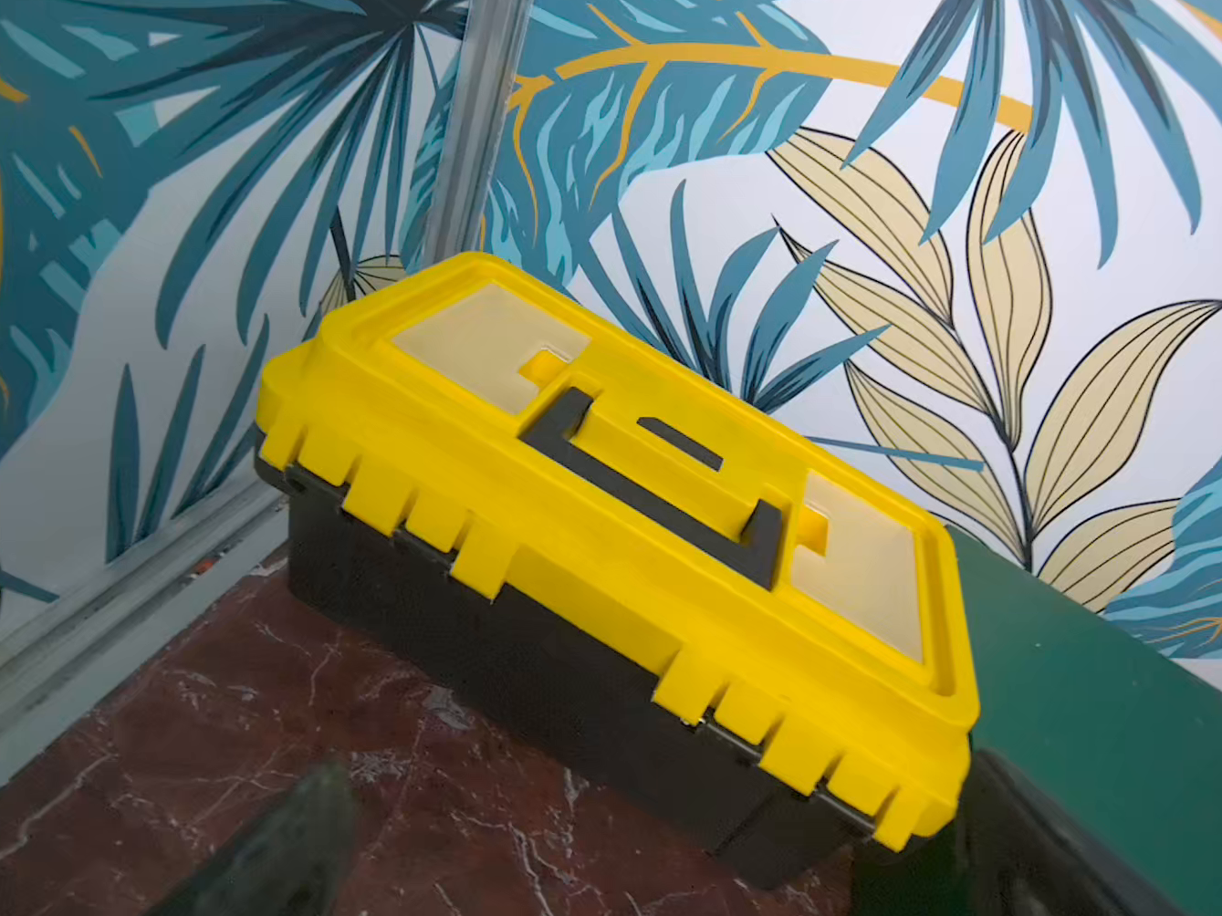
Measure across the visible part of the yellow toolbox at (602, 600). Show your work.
Real size ≈ 21.9 cm
Edge pixels: (518, 736), (731, 397)
Size in pixels = √((731 − 518)² + (736 − 397)²) = 400 px
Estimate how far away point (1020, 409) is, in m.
0.528
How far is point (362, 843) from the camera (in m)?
0.295
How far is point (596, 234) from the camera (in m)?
0.553
